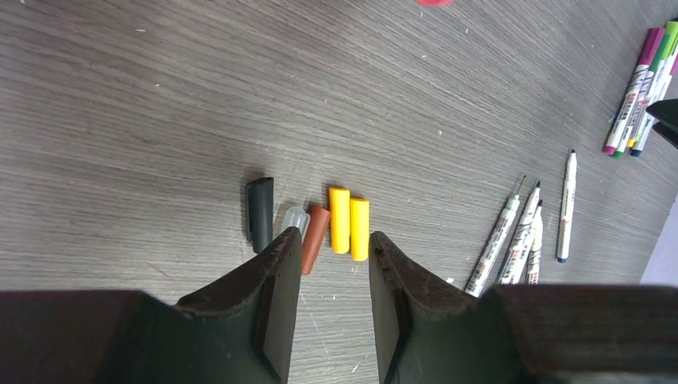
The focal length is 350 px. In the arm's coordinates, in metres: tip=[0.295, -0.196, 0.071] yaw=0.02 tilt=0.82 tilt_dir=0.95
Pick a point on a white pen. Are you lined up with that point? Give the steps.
White pen: at (571, 171)
Going straight down, the gripper lands at: (280, 205)
Gap right in the picture ≈ 0.315 m
Gap up in the picture ≈ -0.009 m (measured parallel to the ground, though from here the point appears above the landing spot)
Picture right, in the arm's axes = (cos(yaw), sin(yaw)) = (cos(0.02), sin(0.02)) = (1.000, 0.020)
Picture up, in the arm's axes = (-sin(yaw), cos(yaw)) = (-0.020, 1.000)
Move = gap right · picture right + gap up · picture up = 0.315 · (1.000, 0.020) + (-0.009) · (-0.020, 1.000) = (0.315, -0.003) m
Goal = tip + move = (0.295, -0.196) + (0.315, -0.003) = (0.610, -0.199) m
Length of the move = √(0.315² + (-0.003)²) = 0.315 m
Lined up (within 0.02 m)? 0.315 ≥ 0.02, so no
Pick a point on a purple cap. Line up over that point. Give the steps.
Purple cap: at (656, 34)
Going straight down, the gripper lands at: (280, 205)
Gap right in the picture ≈ 0.422 m
Gap up in the picture ≈ 0.130 m
Picture right, in the arm's axes = (cos(yaw), sin(yaw)) = (cos(0.02), sin(0.02)) = (1.000, 0.020)
Picture up, in the arm's axes = (-sin(yaw), cos(yaw)) = (-0.020, 1.000)
Move = gap right · picture right + gap up · picture up = 0.422 · (1.000, 0.020) + 0.130 · (-0.020, 1.000) = (0.419, 0.138) m
Goal = tip + move = (0.295, -0.196) + (0.419, 0.138) = (0.714, -0.058) m
Length of the move = √(0.419² + 0.138²) = 0.441 m
Lined up already (within 0.02 m)? 0.441 ≥ 0.02, so no
